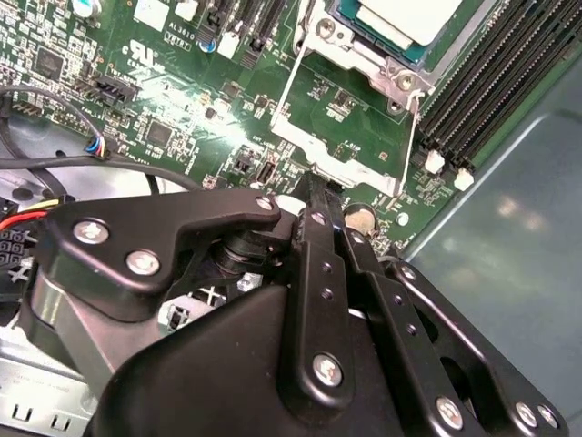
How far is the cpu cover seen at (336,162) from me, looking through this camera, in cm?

20

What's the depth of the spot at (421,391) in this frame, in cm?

7

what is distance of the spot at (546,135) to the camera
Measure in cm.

17

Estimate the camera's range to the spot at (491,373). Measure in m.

0.09

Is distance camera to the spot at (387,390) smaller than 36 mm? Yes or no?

No.

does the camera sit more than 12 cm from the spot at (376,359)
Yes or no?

No.

